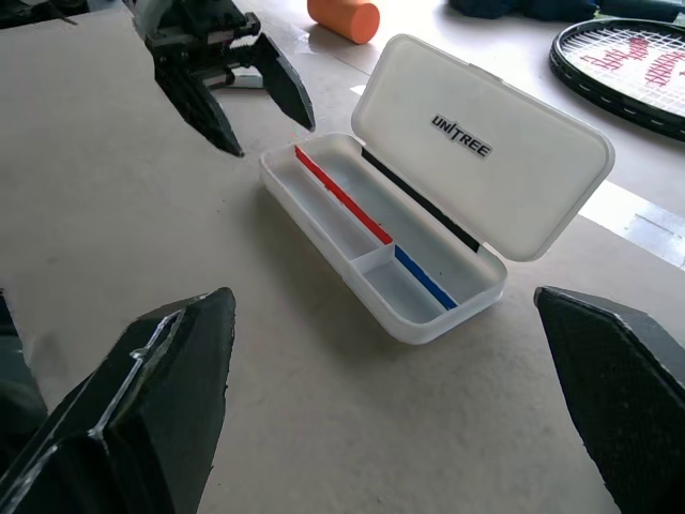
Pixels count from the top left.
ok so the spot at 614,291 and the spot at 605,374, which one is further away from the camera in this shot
The spot at 614,291.
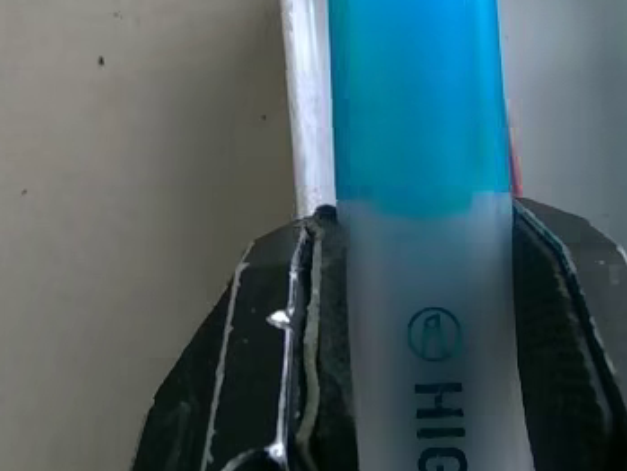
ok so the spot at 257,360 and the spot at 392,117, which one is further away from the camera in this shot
The spot at 392,117.
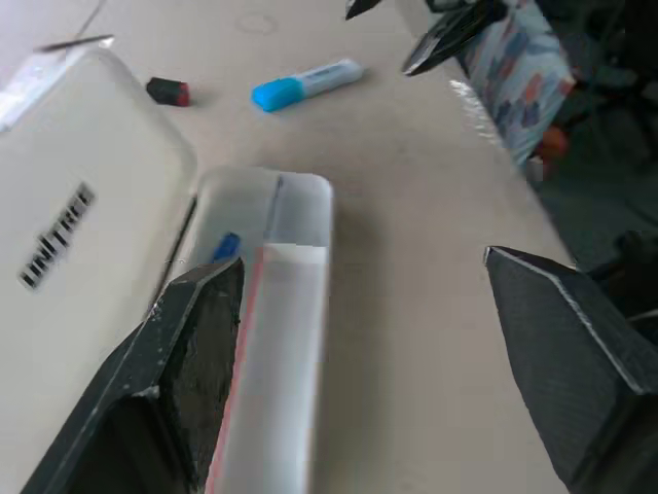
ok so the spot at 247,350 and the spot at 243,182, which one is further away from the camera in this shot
The spot at 243,182.
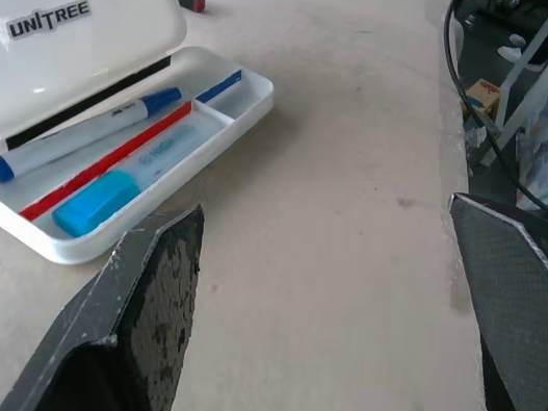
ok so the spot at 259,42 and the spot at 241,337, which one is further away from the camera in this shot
The spot at 259,42.
